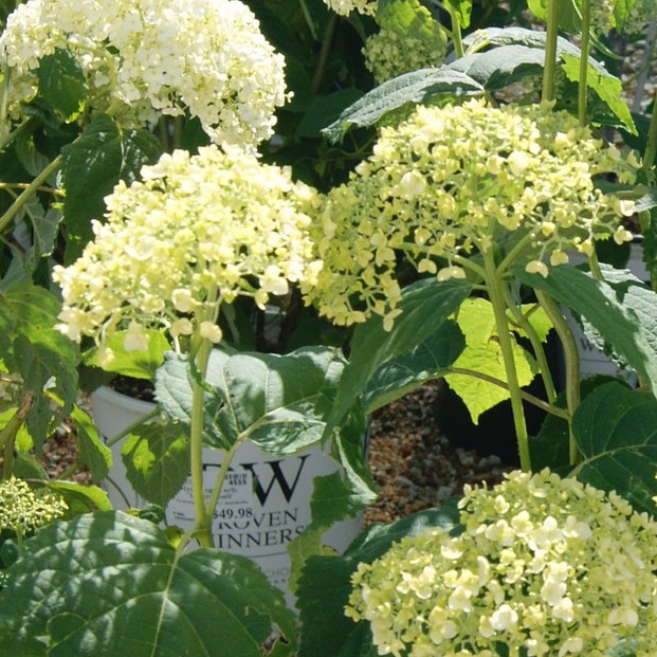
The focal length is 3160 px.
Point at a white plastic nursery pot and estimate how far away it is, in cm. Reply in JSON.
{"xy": [243, 491], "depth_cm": 199.9}
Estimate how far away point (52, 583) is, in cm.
123.1
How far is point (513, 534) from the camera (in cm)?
119.4
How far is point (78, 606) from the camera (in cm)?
122.6
